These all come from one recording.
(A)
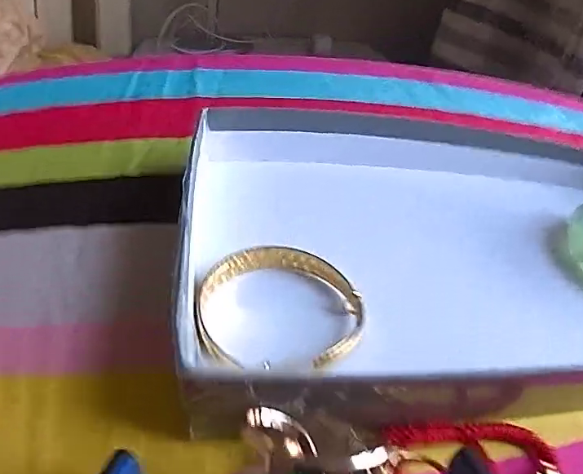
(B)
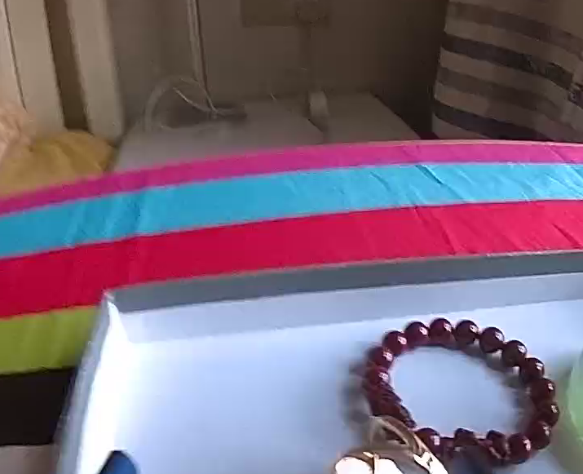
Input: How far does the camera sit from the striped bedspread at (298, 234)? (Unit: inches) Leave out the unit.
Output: 11.9
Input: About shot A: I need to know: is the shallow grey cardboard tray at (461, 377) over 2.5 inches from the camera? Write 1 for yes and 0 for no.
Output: 1
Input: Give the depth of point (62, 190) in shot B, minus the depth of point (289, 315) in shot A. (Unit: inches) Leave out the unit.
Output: 7.7
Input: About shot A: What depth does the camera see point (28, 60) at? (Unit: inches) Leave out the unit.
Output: 33.1
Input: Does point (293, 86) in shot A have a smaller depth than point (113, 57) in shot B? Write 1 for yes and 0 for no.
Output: 1
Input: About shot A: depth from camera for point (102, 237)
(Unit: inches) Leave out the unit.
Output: 8.6
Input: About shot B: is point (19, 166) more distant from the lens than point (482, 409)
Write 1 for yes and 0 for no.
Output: 1
